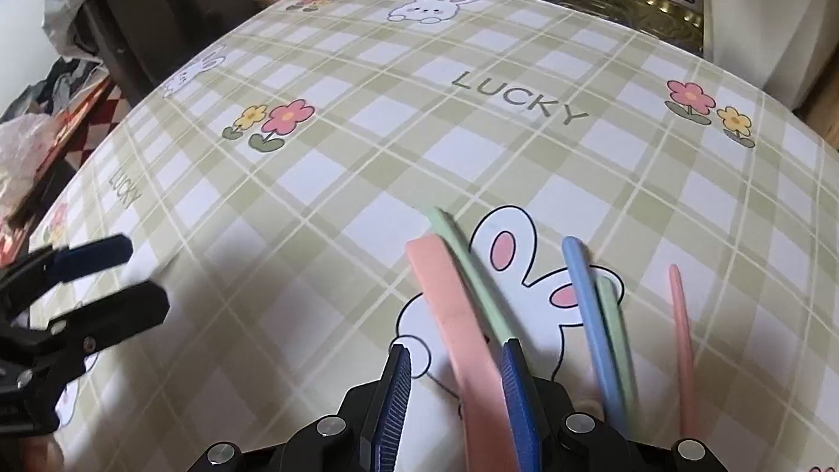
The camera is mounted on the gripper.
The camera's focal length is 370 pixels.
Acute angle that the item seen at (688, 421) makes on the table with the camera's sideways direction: 82°
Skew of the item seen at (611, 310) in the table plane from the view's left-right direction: 86°
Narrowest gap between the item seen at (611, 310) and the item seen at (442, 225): 0.040 m
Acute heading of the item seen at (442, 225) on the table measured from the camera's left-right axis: 67°
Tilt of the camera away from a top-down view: 34°
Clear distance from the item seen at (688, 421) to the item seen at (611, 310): 0.020 m
